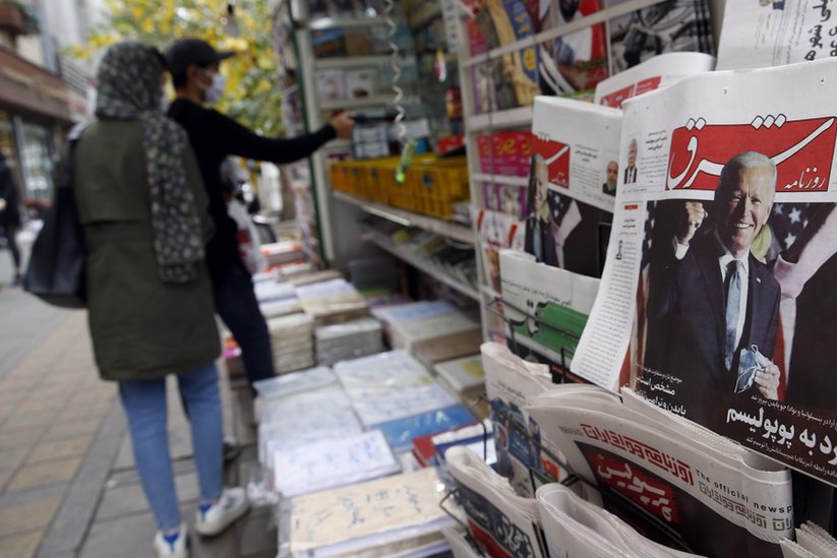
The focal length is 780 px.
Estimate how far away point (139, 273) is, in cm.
221.9
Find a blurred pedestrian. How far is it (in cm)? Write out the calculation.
Location: (151, 286)
Edges: (118, 46), (183, 554)
Span in pixels = sqrt((183 - 118)**2 + (554 - 46)**2) = 512 px
Physical span ~ 147.1 cm
Distance from the camera = focal length * physical span / span in pixels = 780 * 147.1 / 512 = 224.1 cm
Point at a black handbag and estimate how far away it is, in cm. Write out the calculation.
Location: (59, 247)
Edges: (55, 304), (71, 135)
Span in pixels = sqrt((71 - 55)**2 + (304 - 135)**2) = 170 px
Physical span ~ 47.5 cm
Distance from the camera = focal length * physical span / span in pixels = 780 * 47.5 / 170 = 217.9 cm
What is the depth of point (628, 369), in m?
1.108
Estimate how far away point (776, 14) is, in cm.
105.5
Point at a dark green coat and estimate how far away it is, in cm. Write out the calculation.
Location: (130, 264)
Edges: (102, 120), (161, 376)
Span in pixels = sqrt((161 - 102)**2 + (376 - 120)**2) = 263 px
Physical span ~ 75.0 cm
Distance from the camera = focal length * physical span / span in pixels = 780 * 75.0 / 263 = 222.4 cm
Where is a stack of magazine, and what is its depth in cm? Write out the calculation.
Location: (368, 518)
Edges: (281, 531), (441, 510)
Span in pixels = sqrt((441 - 281)**2 + (531 - 510)**2) = 161 px
Physical span ~ 37.3 cm
Distance from the camera = focal length * physical span / span in pixels = 780 * 37.3 / 161 = 180.7 cm
